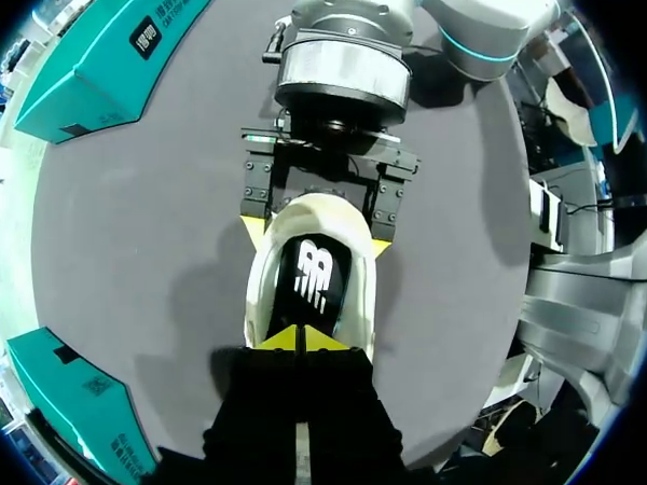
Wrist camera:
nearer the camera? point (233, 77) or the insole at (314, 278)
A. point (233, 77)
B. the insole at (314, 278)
B
